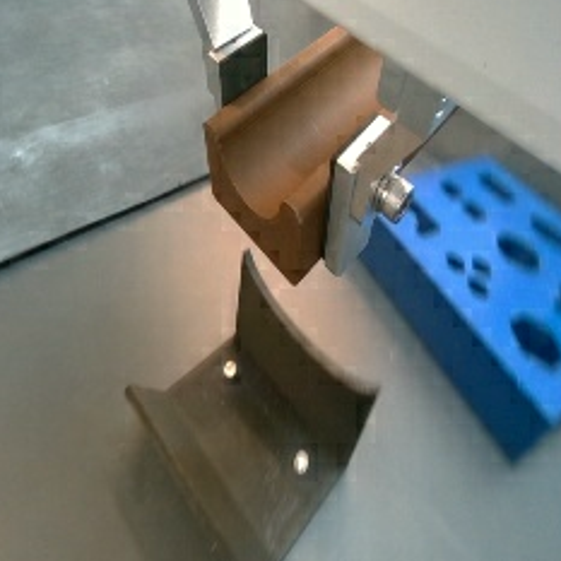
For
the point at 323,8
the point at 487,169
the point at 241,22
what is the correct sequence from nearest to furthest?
the point at 323,8, the point at 241,22, the point at 487,169

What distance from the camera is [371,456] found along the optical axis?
0.937 ft

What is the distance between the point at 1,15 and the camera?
0.33 meters

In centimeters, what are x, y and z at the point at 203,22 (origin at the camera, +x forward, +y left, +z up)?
(12.6, 2.6, 6.6)

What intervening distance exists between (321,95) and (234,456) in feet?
0.63

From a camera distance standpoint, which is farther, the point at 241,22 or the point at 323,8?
the point at 241,22

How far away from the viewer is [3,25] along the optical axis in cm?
33.4

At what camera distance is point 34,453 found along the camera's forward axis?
244 mm

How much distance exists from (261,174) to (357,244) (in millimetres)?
38

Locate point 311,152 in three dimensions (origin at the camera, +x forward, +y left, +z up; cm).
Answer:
(13.7, -1.1, 3.5)

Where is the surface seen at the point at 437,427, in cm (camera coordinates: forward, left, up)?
(31.0, -12.8, -9.0)

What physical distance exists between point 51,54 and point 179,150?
14.0cm

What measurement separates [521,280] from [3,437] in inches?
17.09

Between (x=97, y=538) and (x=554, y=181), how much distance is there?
1.905 feet

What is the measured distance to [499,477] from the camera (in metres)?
0.29

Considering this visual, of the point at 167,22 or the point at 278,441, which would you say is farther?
the point at 167,22

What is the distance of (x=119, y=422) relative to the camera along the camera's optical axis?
10.45 inches

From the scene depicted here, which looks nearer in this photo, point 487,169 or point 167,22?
point 167,22

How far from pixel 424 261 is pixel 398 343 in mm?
62

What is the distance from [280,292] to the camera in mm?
366

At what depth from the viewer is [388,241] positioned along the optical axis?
37.4cm

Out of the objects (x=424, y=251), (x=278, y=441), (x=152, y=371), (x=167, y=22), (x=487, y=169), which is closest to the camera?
(x=278, y=441)

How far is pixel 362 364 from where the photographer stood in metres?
0.33
